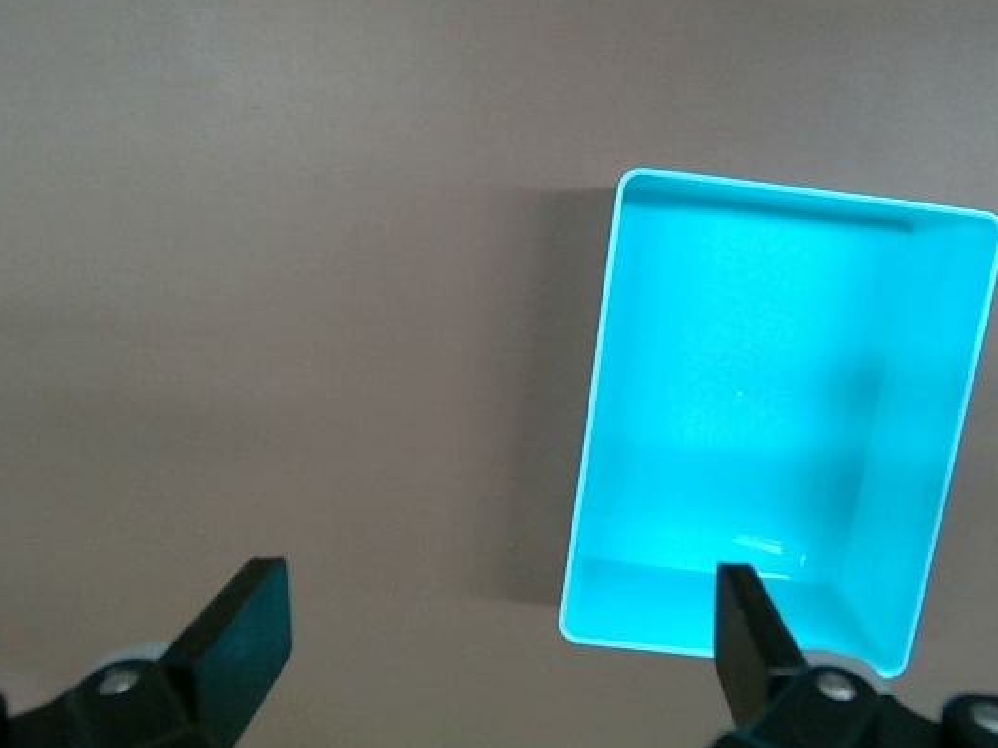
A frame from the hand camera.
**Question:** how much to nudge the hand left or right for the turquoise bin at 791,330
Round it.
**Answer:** 20 centimetres to the right

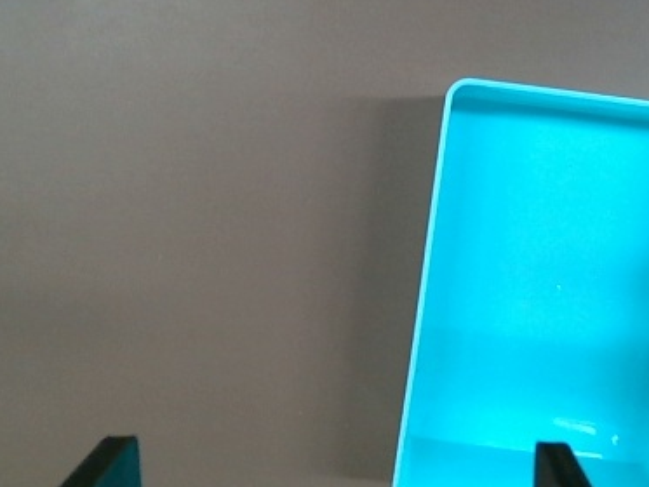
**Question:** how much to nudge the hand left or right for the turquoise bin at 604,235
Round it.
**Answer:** 20 centimetres to the right

